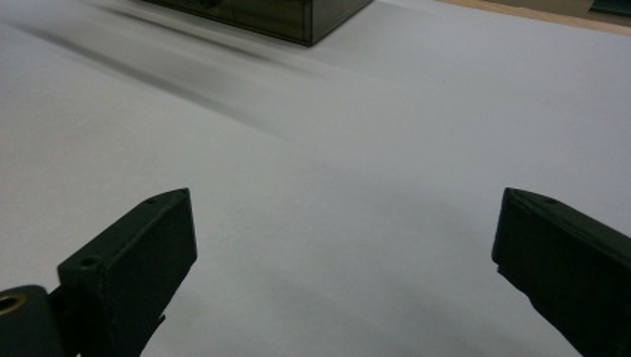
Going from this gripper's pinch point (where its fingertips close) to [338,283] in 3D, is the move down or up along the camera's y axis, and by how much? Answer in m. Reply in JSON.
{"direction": "down", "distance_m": 0.035}

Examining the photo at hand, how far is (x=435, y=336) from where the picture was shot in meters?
0.11

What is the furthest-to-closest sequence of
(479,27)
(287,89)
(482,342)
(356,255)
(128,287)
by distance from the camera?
(479,27) → (287,89) → (356,255) → (482,342) → (128,287)

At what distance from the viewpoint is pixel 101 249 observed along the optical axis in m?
0.06

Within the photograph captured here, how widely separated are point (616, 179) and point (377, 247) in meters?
0.14

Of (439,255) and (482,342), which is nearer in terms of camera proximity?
(482,342)

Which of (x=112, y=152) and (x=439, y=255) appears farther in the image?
(x=112, y=152)

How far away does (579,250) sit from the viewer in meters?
0.07

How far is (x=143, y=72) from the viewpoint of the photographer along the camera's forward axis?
23.6 centimetres

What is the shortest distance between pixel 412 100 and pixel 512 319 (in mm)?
141

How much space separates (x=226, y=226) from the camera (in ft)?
0.47

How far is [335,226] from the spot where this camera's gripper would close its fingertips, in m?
0.04

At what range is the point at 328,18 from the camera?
0.870 feet

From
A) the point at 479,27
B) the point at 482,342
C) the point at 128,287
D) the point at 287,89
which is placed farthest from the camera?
the point at 479,27

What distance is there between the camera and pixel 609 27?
346 mm

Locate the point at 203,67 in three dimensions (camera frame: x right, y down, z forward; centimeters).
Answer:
(-8.3, -8.2, 24.0)

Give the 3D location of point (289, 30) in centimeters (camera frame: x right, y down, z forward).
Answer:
(-2.1, -12.0, 26.1)

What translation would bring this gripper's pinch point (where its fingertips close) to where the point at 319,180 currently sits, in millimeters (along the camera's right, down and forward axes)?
(-7, -5, 51)

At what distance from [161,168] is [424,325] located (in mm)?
143

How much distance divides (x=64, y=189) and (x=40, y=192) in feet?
0.04

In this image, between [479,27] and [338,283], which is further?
[479,27]

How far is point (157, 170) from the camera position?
0.17 meters

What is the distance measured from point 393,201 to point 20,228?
0.17m

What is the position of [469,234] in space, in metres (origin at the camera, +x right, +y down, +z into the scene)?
(0.068, 0.025, 0.142)

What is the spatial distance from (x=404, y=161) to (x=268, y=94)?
0.331 feet

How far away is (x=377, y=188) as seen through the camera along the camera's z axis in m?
0.16

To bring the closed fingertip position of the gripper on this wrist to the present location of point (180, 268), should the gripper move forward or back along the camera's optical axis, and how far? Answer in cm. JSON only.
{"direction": "back", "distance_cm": 3.0}
